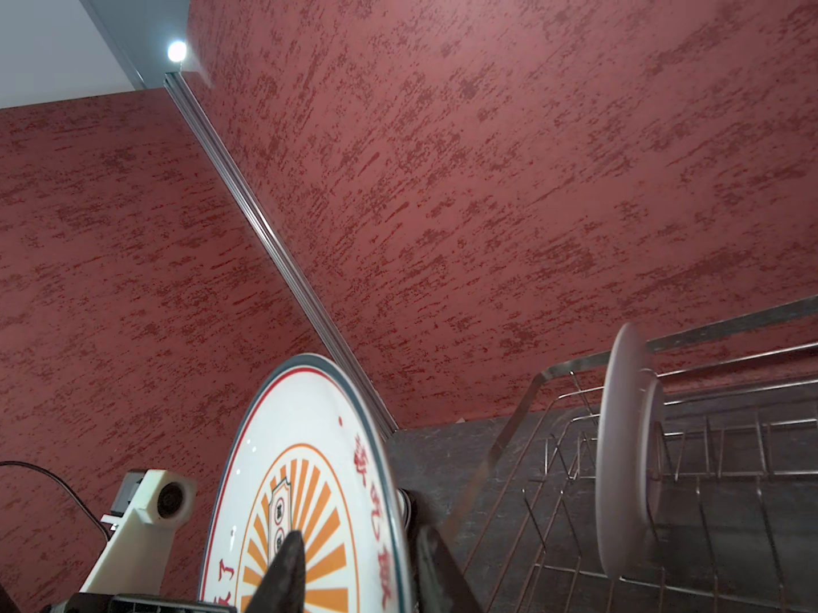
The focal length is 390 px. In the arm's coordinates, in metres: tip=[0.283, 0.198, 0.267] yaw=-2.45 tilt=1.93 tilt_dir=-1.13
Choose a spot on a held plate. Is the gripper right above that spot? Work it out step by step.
Held plate: at (318, 474)
Where the gripper would land: (384, 603)
Offset right in the image ≈ -0.014 m
Offset up in the image ≈ 0.062 m
Image right, in the arm's axes = (cos(yaw), sin(yaw)) = (cos(-2.45), sin(-2.45)) = (-0.770, -0.638)
Image up, in the arm's axes = (-sin(yaw), cos(yaw)) = (0.638, -0.770)
Move = offset right × image right + offset up × image up = -0.014 × (-0.770, -0.638) + 0.062 × (0.638, -0.770) = (0.050, -0.039) m
New position = tip + move = (0.283, 0.198) + (0.050, -0.039) = (0.333, 0.159) m
Length of the move = √(0.050² + (-0.039)²) = 0.063 m
Lined up (within 0.02 m)? 0.063 ≥ 0.02, so no
